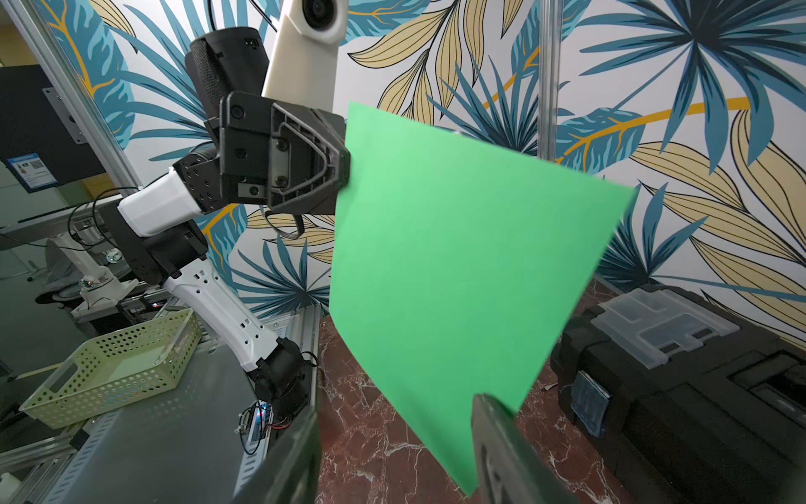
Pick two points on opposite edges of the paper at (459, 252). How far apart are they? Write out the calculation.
Real span ~ 10.9 cm
Opposite edges: (407, 422), (493, 145)
Span in the image = sqrt((493 - 407)**2 + (422 - 145)**2) = 290 px
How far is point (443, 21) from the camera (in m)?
0.618
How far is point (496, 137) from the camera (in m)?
0.754
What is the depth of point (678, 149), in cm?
49.3
